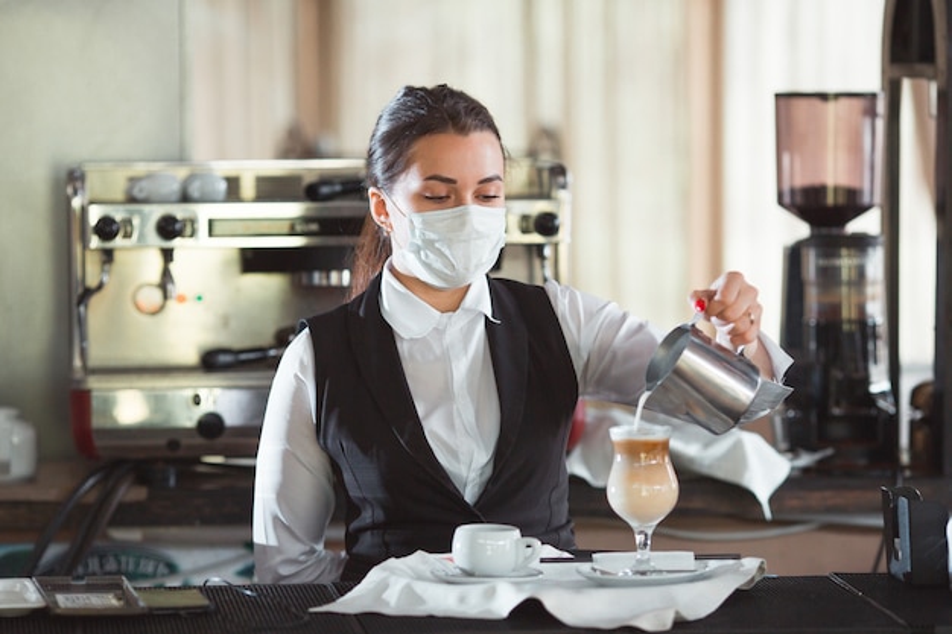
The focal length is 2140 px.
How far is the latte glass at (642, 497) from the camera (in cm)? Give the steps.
Edges: (627, 425), (653, 570)
Physical size ≈ 15.4 cm
Apparent size = √((653 - 627)² + (570 - 425)²) = 147 px
Distance from the camera = focal length × physical size / apparent size = 2140 × 15.4 / 147 = 224.2 cm
